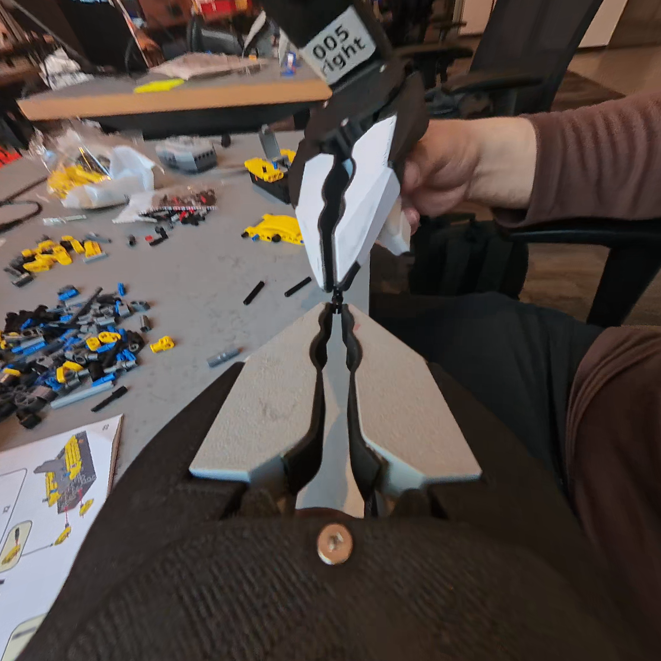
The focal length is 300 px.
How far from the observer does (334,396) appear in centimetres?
20.2

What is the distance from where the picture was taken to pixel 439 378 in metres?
0.088

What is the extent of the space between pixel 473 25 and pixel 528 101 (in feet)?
19.585

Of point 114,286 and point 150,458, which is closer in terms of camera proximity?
point 150,458

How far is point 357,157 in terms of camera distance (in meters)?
0.167

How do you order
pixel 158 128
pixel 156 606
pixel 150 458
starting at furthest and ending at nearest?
pixel 158 128 > pixel 150 458 > pixel 156 606

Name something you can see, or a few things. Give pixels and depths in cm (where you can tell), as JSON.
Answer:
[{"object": "grey table", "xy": [197, 271], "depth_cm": 31.8}, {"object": "tiny black pin", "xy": [336, 301]}]

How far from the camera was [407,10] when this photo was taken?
225.4 cm

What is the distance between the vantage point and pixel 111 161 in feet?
1.444

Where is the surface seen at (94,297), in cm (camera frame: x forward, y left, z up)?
(28.6, 21.9, 3.0)

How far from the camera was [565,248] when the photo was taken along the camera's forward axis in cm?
136.2

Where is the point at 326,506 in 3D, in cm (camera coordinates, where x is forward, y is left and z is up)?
(15.8, 0.2, -9.3)

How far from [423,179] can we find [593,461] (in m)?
0.242

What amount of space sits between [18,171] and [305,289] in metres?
0.717

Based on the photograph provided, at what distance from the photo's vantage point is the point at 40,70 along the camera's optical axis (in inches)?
68.29

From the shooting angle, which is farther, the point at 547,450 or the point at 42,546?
the point at 547,450

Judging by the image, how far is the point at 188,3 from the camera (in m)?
3.035

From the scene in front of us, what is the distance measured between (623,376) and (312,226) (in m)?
0.285
